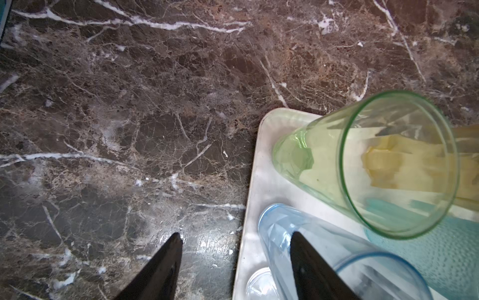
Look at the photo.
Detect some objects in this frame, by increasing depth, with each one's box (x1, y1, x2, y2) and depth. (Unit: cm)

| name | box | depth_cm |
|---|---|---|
| small clear glass | [246, 267, 281, 300] | 22.5 |
| white tray | [233, 108, 366, 300] | 23.2 |

